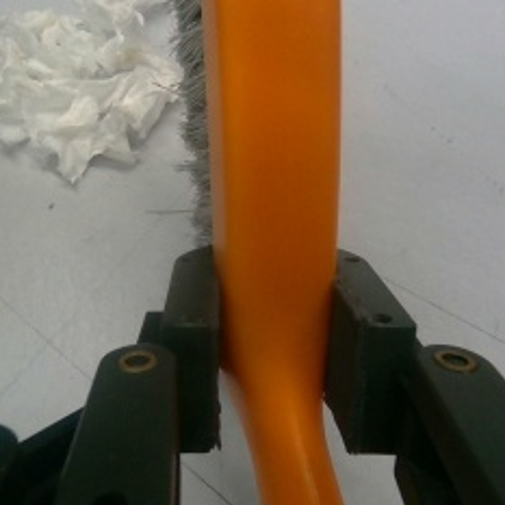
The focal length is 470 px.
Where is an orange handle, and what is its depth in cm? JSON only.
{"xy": [272, 37], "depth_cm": 7.8}
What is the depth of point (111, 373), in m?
0.07
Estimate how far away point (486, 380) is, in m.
0.07
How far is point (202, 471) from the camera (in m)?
0.15
